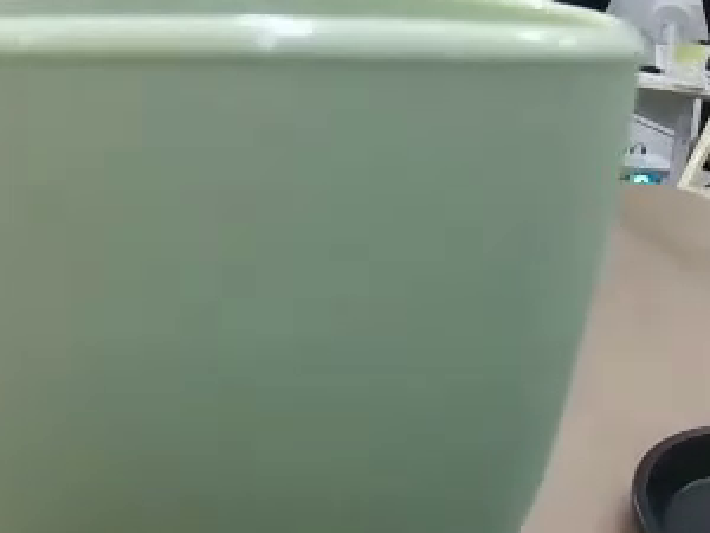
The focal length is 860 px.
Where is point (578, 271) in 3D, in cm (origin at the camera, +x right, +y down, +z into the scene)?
(1.9, 0.0, 7.1)

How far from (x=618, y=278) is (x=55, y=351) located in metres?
0.464

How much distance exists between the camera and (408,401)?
66 millimetres

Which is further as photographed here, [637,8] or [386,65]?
[637,8]

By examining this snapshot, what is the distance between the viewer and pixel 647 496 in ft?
0.840

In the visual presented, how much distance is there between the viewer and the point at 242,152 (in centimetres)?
5.5

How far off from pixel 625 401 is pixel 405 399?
30.4cm

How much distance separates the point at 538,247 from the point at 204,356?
0.088 feet

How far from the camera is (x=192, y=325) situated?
59 mm

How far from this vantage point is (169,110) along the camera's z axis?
53 mm

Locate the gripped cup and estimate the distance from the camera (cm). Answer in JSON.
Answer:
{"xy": [233, 361], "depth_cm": 6.1}

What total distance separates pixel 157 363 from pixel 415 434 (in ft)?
0.071

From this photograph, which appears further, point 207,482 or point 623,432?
point 623,432

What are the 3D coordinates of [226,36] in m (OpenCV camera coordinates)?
(-0.008, -0.014, 0.052)

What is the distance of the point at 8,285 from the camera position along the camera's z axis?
57mm

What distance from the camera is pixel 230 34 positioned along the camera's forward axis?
0.172ft

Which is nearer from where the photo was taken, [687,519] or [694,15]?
[687,519]

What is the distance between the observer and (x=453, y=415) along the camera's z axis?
6.9 centimetres
